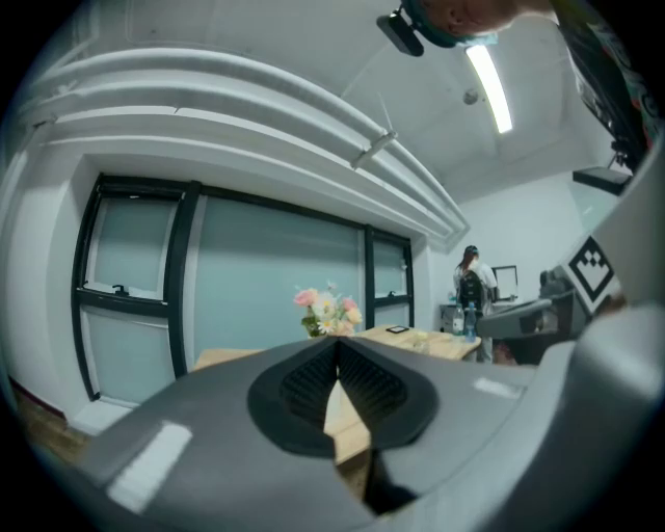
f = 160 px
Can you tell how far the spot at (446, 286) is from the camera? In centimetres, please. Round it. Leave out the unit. 249
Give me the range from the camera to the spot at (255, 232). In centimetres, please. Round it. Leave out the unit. 116
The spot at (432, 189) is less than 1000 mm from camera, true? Nope
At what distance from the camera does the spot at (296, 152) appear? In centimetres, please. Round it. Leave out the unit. 98
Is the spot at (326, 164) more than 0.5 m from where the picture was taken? Yep
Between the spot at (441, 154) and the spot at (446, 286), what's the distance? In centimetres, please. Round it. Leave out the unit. 237
